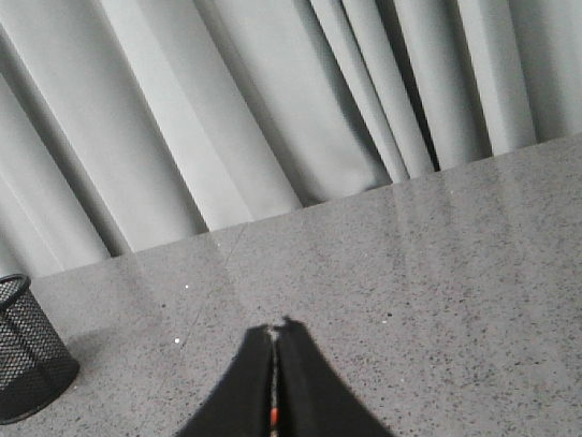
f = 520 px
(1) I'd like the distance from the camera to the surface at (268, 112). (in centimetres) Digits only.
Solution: 64.0
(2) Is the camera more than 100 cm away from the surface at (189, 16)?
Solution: nope
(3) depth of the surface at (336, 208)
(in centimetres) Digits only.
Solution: 60.2
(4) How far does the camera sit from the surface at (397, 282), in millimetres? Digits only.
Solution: 423
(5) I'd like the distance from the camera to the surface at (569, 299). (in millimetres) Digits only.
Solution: 339
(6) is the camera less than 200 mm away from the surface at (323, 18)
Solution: nope
